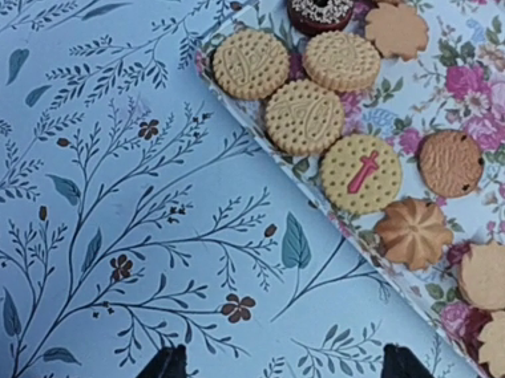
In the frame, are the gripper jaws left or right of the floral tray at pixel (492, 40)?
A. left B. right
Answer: A
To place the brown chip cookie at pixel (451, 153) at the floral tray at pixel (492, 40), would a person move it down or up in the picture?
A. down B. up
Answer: B
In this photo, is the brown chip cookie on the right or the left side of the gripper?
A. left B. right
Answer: B
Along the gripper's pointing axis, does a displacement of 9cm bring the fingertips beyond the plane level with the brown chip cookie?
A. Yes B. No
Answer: B
